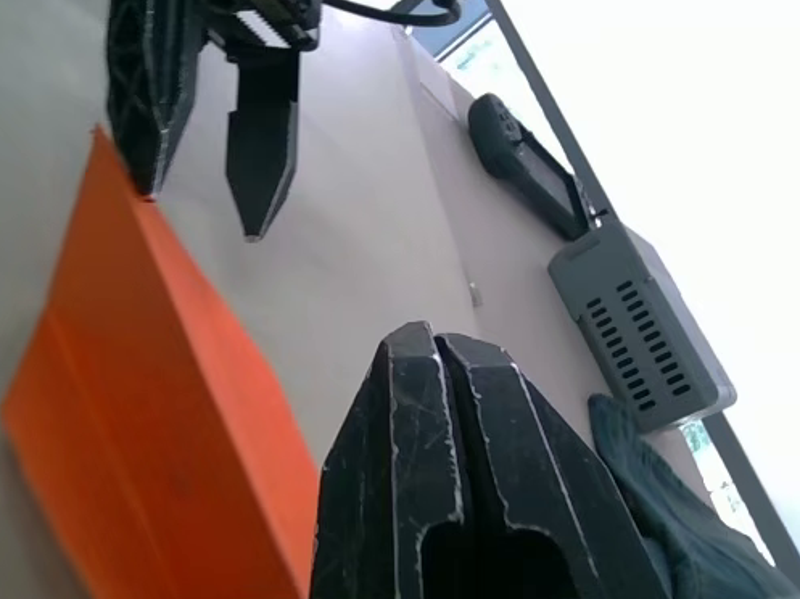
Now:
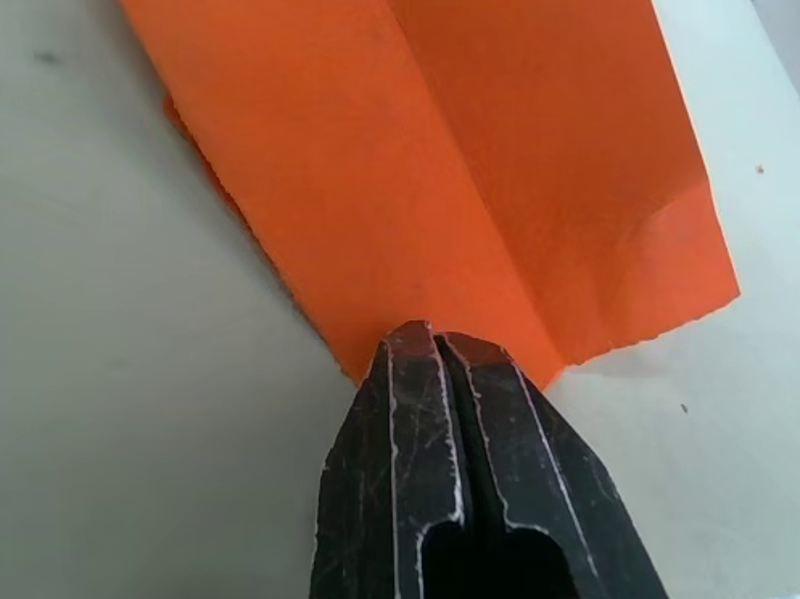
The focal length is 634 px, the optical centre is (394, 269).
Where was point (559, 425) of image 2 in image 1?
on the gripper
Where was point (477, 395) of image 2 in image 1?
on the gripper
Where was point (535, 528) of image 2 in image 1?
on the gripper
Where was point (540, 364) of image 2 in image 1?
out of view
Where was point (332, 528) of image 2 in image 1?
on the gripper
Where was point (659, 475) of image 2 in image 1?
out of view
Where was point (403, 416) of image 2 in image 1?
on the gripper
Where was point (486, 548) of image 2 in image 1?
on the gripper
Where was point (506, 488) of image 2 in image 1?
on the gripper
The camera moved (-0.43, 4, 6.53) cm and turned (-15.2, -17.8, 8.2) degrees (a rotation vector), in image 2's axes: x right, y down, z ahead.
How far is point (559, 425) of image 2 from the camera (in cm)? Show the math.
Same point in image 1: it moves with the camera, so can't triangulate
Estimated depth: about 7.0 cm
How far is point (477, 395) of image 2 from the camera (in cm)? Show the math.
Same point in image 1: it moves with the camera, so can't triangulate
Estimated depth: about 7.2 cm
